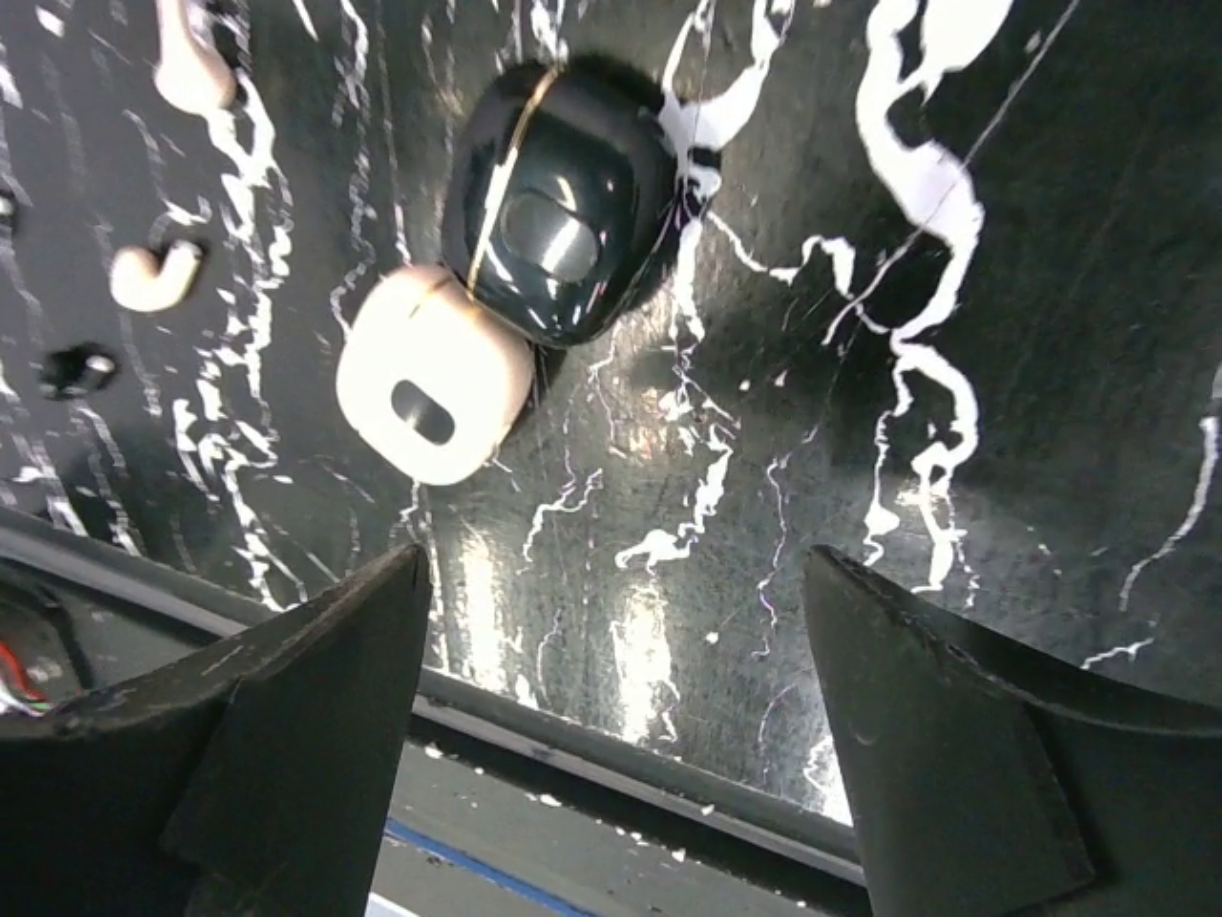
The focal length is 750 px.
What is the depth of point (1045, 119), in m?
0.124
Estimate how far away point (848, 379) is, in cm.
15.8
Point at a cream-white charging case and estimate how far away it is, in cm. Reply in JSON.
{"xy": [434, 377], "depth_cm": 17.3}
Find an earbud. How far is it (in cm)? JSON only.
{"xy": [146, 285], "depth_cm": 22.4}
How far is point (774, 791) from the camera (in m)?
0.221
